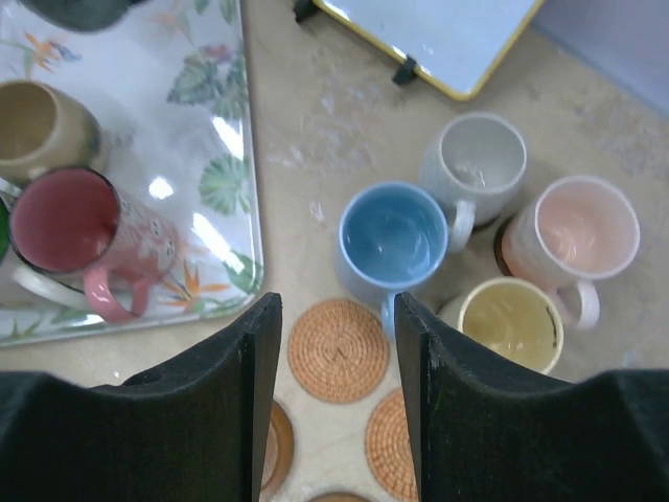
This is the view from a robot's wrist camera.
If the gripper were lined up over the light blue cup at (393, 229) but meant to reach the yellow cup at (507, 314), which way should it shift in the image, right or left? Right.
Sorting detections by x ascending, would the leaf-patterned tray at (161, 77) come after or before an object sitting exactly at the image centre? Before.
